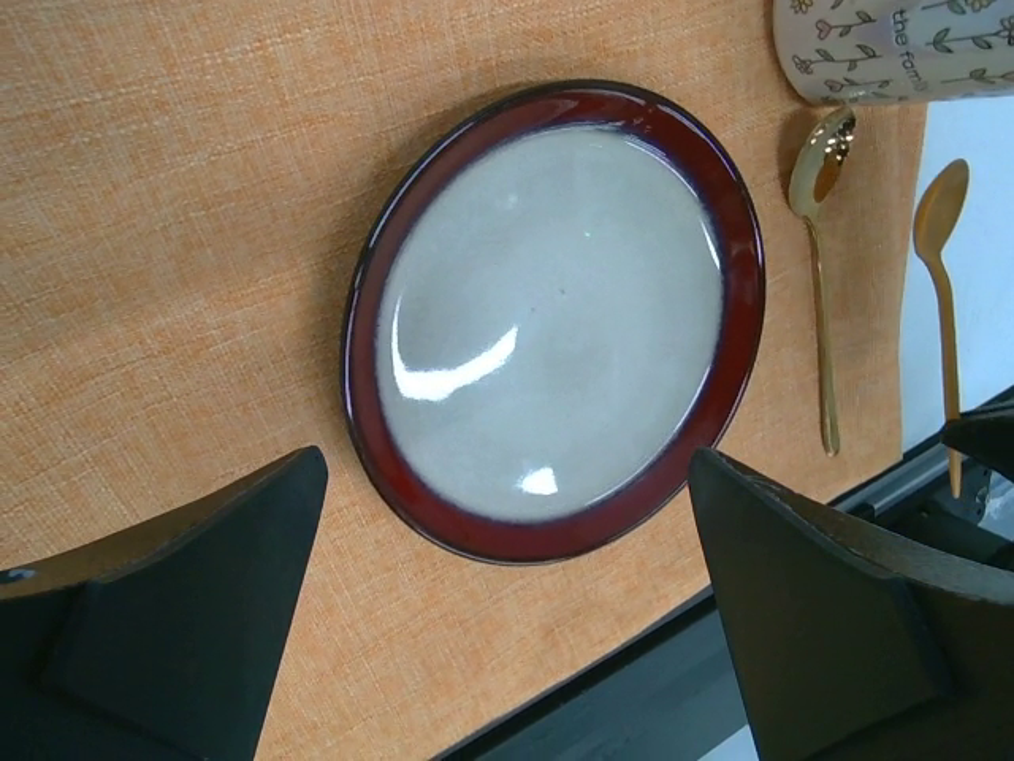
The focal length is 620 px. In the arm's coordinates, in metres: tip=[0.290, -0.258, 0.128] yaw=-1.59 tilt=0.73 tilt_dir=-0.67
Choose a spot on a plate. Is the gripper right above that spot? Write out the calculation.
Plate: pixel (553, 319)
Where the gripper would land: (385, 363)
Offset right in the picture ≈ 0.073 m
Offset up in the picture ≈ 0.008 m
Picture right, in the arm's axes = (cos(yaw), sin(yaw)) = (cos(-1.59), sin(-1.59)) = (-0.019, -1.000)
Picture up, in the arm's axes = (-sin(yaw), cos(yaw)) = (1.000, -0.019)
Move = offset right · picture right + offset up · picture up = 0.073 · (-0.019, -1.000) + 0.008 · (1.000, -0.019) = (0.007, -0.073) m
Target = tip + move = (0.290, -0.258) + (0.007, -0.073) = (0.297, -0.331) m
Distance to move = √(0.007² + (-0.073)²) = 0.073 m
Lined up (within 0.02 m)? 0.073 ≥ 0.02, so no
